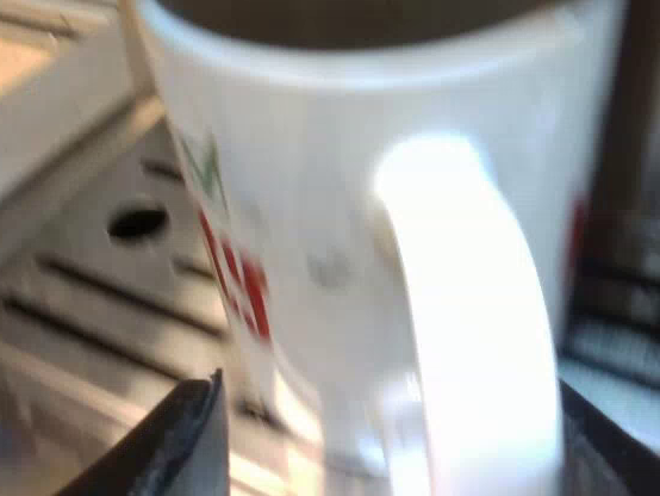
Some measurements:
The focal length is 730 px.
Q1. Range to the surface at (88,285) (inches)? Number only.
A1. 8.5

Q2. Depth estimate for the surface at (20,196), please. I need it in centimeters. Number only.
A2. 26.0

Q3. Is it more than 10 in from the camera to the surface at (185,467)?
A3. No

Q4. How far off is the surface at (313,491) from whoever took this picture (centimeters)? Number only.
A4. 16.3

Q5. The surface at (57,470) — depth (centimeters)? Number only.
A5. 17.6

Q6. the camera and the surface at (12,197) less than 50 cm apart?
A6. Yes

